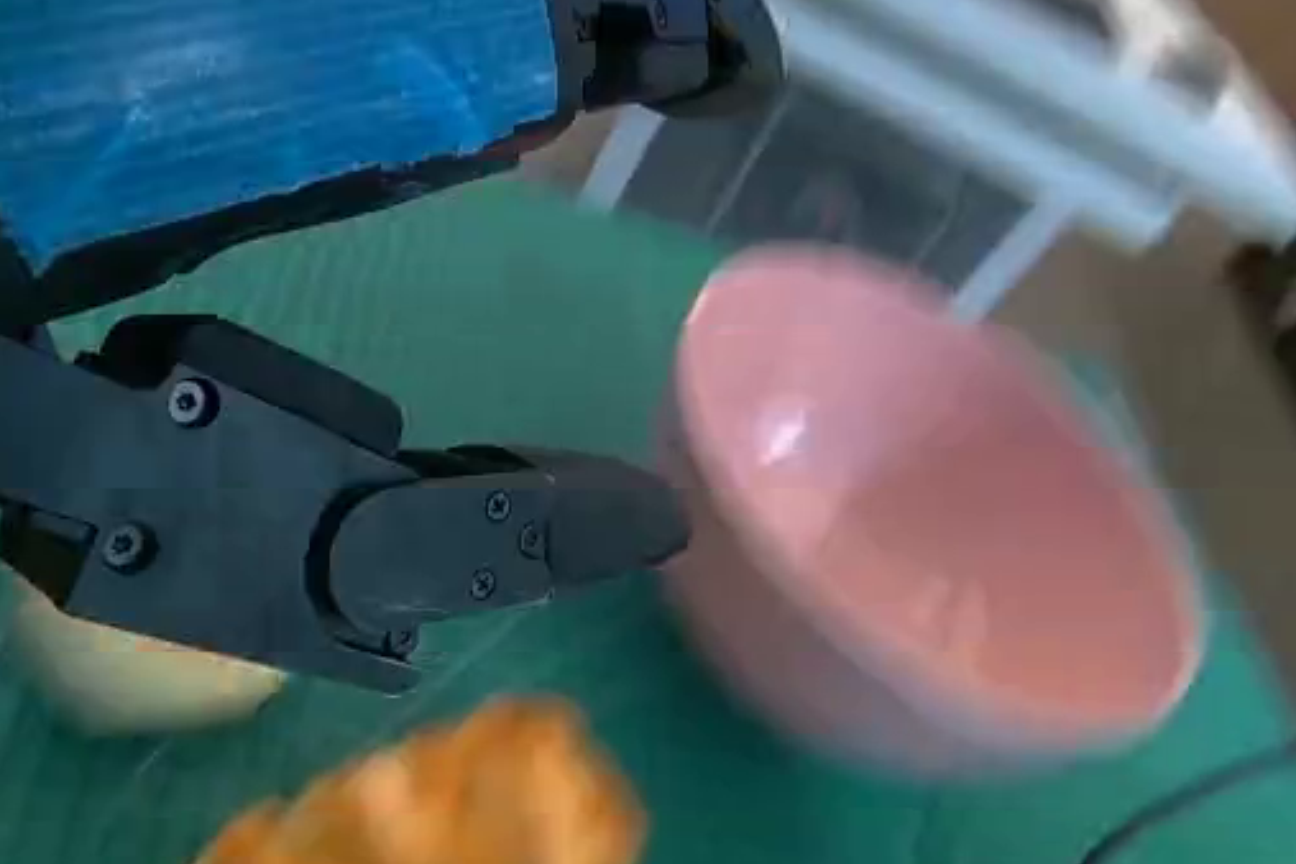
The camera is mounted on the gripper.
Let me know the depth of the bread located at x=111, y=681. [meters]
0.246 m
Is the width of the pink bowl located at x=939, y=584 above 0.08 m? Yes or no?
yes
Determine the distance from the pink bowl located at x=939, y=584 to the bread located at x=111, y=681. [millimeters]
290 mm
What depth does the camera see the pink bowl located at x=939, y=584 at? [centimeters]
38.6 cm
